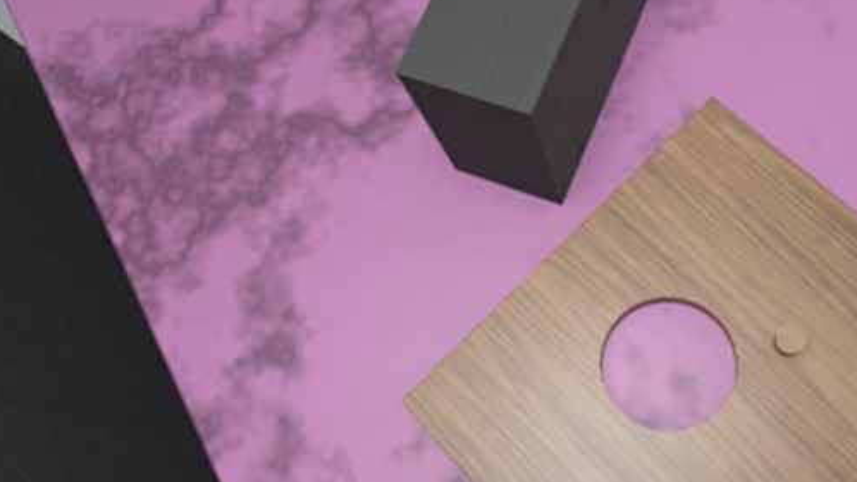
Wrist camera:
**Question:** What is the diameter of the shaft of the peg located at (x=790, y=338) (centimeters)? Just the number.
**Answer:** 1.1

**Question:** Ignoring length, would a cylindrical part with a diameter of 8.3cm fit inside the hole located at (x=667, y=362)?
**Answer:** No.

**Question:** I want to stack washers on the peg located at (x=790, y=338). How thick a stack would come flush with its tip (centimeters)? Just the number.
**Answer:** 0.9

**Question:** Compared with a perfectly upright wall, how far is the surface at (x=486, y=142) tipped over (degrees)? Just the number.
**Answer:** 0

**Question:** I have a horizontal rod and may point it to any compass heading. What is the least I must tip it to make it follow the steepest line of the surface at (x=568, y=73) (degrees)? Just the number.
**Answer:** 90

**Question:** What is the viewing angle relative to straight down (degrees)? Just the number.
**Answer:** 23

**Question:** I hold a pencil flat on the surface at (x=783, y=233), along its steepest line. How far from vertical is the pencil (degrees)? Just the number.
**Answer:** 90

